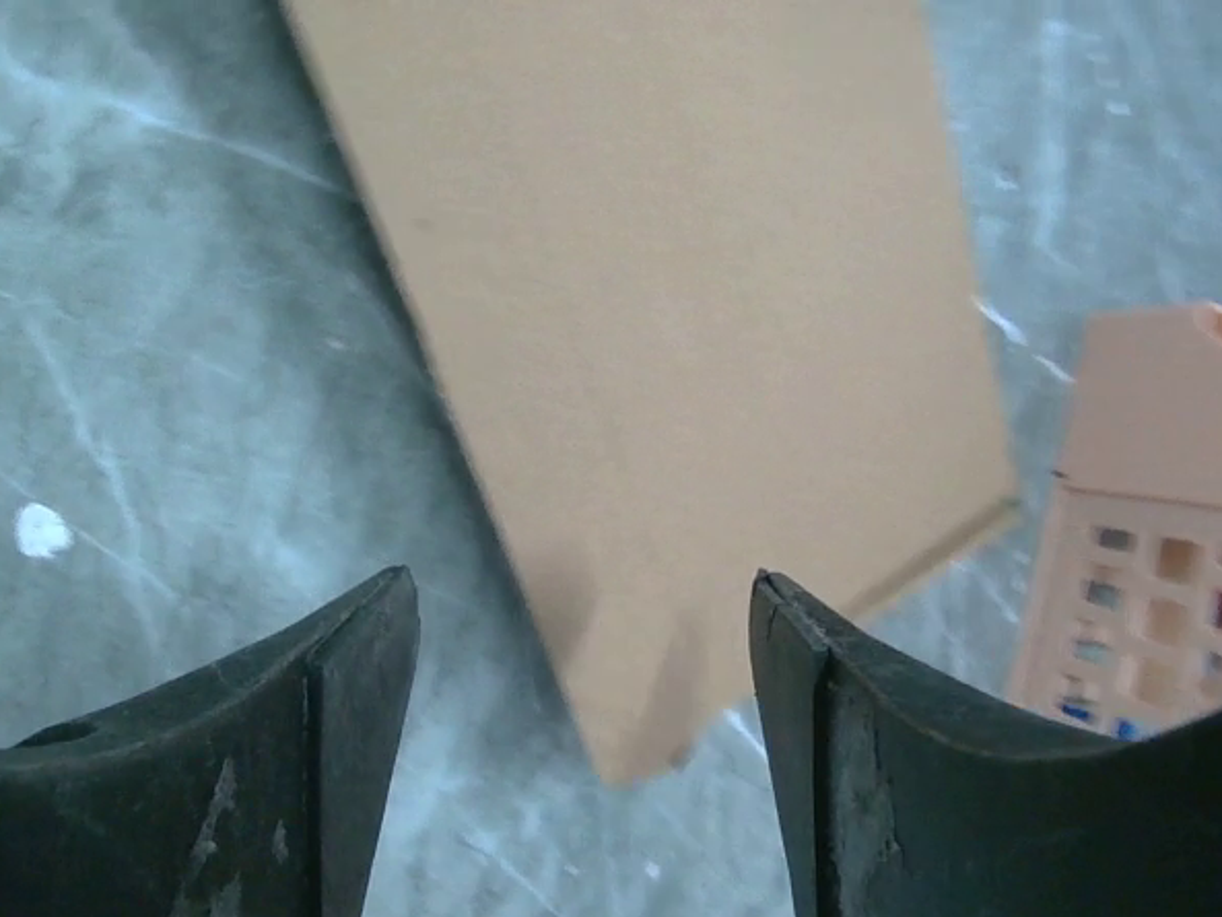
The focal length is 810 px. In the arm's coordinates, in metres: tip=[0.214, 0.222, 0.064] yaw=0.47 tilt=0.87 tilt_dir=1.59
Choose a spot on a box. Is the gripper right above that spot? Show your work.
Box: at (670, 225)
Spot straight below the gripper: (531, 548)
Error right in the picture ≈ 0.035 m
Error up in the picture ≈ 0.073 m
Picture right, in the arm's axes = (cos(yaw), sin(yaw)) = (cos(0.47), sin(0.47)) = (0.892, 0.453)
Picture up, in the arm's axes = (-sin(yaw), cos(yaw)) = (-0.453, 0.892)
Move = error right · picture right + error up · picture up = 0.035 · (0.892, 0.453) + 0.073 · (-0.453, 0.892) = (-0.002, 0.081) m
New position = tip + move = (0.214, 0.222) + (-0.002, 0.081) = (0.212, 0.303) m
Length of the move = √((-0.002)² + 0.081²) = 0.081 m
Lined up (within 0.02 m)? 0.081 ≥ 0.02, so no
